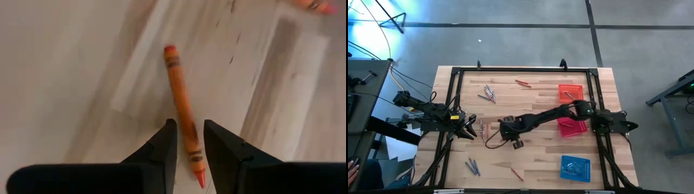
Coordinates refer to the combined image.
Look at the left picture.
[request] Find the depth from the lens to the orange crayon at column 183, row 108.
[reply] Around 108 mm.
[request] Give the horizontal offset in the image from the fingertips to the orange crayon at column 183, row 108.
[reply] Close to 6 mm to the left.
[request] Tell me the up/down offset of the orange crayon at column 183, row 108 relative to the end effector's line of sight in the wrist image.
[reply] That's 11 mm up, gripper frame.
